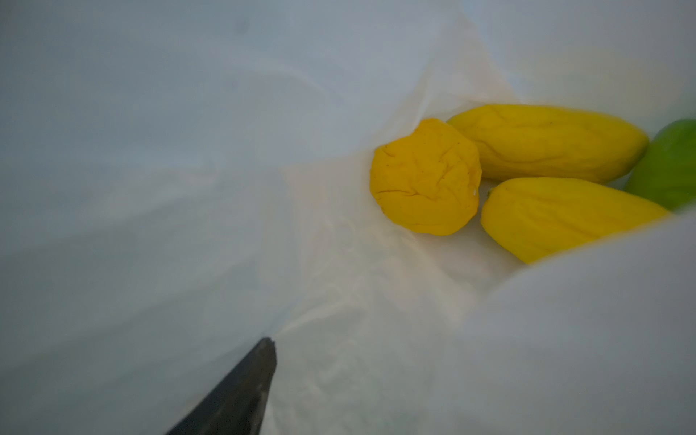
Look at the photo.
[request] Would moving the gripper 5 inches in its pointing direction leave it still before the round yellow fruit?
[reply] No
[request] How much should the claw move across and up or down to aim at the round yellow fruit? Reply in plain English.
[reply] Jog 1.5 inches to the right and 1.4 inches up.
